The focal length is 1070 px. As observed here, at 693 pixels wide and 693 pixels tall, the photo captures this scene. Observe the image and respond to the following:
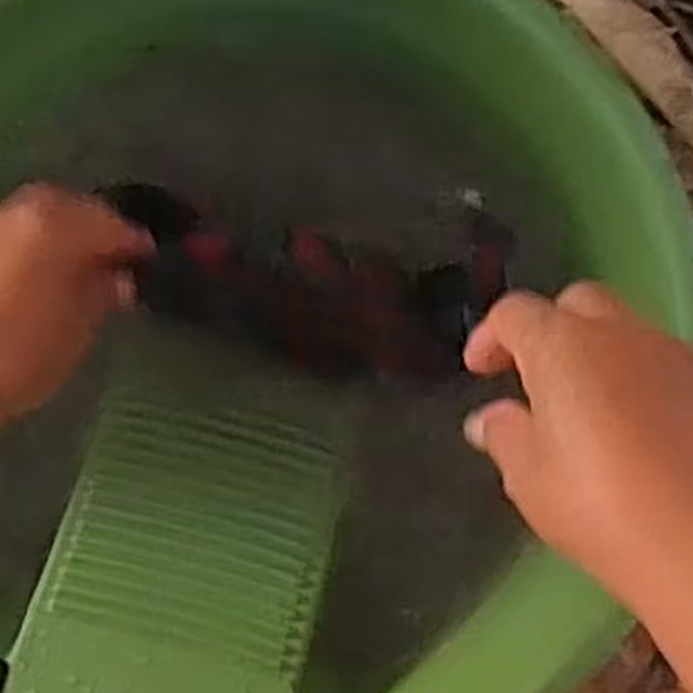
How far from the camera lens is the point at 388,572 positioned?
632 mm

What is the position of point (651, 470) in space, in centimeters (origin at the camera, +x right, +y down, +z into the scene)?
(8.6, 3.5, 30.8)

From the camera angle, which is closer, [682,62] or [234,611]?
[234,611]

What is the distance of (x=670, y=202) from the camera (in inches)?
22.45

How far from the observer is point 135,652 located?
56.6cm

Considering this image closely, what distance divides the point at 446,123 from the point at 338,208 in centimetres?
8.5

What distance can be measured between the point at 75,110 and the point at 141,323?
134mm

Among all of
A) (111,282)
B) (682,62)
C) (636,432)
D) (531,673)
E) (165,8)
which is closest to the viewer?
(636,432)

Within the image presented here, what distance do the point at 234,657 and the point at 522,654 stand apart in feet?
0.508

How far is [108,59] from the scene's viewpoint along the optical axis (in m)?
0.633

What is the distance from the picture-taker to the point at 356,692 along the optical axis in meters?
0.624

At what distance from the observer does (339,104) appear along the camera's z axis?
657mm

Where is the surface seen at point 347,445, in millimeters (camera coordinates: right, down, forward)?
(0, 59, 634)

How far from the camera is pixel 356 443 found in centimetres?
63.4

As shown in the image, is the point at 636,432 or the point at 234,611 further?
the point at 234,611

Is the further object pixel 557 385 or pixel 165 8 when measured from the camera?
pixel 165 8

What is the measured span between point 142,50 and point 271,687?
1.234 ft

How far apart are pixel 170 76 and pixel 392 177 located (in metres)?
0.149

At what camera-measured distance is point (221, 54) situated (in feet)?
2.116

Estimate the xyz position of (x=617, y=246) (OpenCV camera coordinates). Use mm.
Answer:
(145, -53, 589)

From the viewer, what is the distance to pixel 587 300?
39.2cm

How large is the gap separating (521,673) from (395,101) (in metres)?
0.336

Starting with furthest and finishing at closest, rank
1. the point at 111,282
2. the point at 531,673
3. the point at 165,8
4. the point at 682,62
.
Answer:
the point at 682,62 > the point at 165,8 > the point at 531,673 > the point at 111,282
